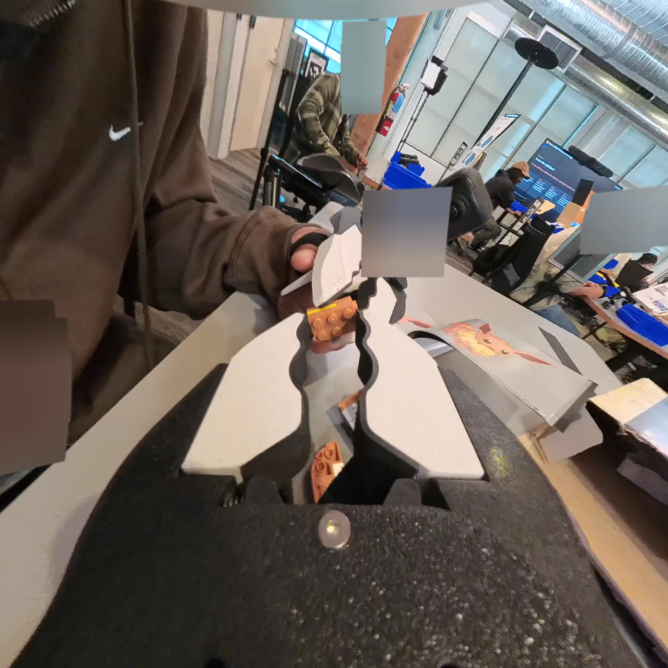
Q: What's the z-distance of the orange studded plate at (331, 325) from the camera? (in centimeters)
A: About 14.5cm.
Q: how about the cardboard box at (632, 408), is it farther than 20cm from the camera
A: yes
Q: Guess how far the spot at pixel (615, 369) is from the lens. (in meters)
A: Looks like 2.025m.
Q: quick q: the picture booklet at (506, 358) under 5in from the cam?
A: no
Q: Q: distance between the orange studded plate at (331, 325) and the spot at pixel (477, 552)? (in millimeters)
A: 109mm
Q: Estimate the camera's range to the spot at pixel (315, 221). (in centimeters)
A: 52.6cm, roughly.
